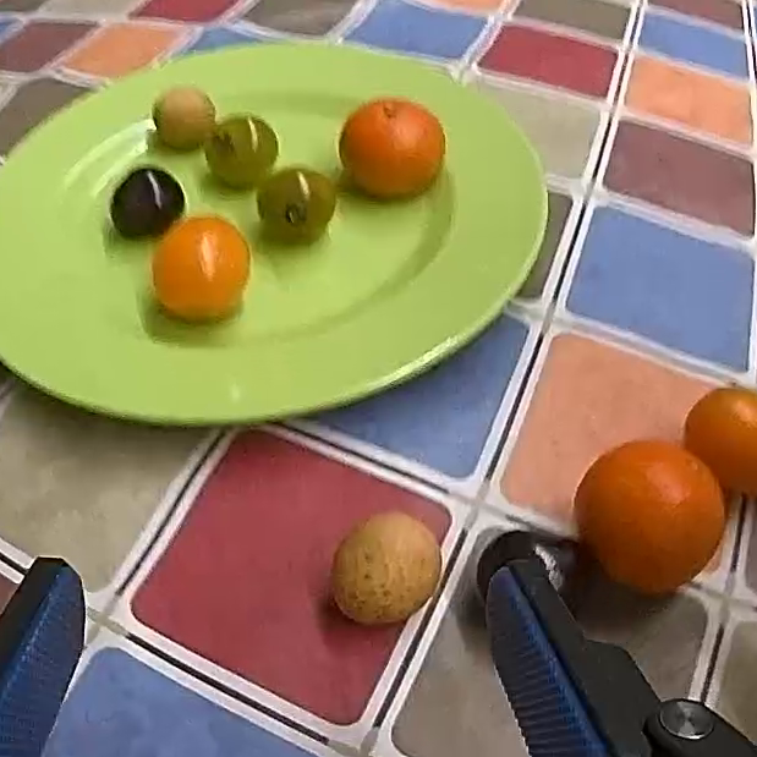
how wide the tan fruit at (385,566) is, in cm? 2.6 cm.
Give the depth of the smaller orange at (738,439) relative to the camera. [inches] 6.9 in.
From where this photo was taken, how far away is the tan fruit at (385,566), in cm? 17.0 cm.
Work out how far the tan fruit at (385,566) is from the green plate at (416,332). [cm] 7.7 cm.
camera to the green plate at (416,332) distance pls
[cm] 21.9 cm.
